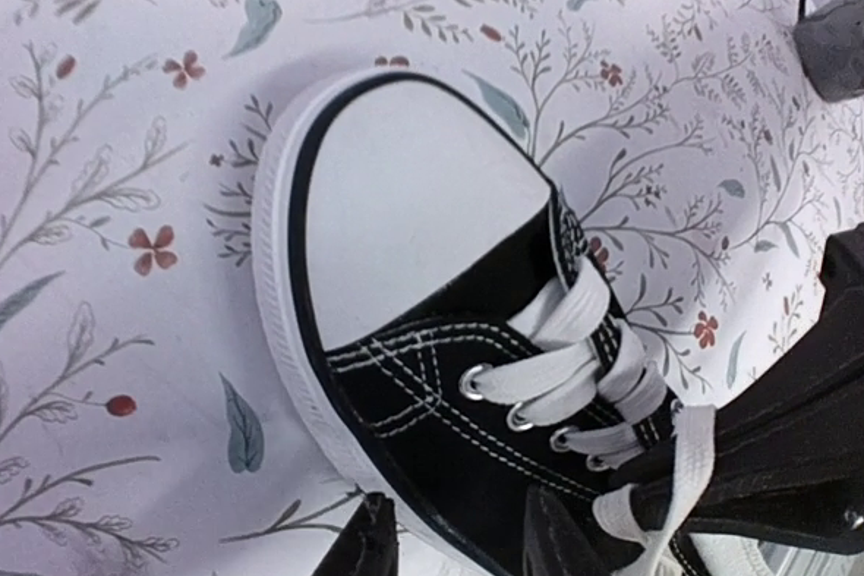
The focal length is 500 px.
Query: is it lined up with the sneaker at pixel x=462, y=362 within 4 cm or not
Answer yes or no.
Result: Yes.
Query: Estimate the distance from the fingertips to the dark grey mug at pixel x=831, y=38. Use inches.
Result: 17.2
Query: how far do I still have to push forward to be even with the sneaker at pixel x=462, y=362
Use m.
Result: 0.026
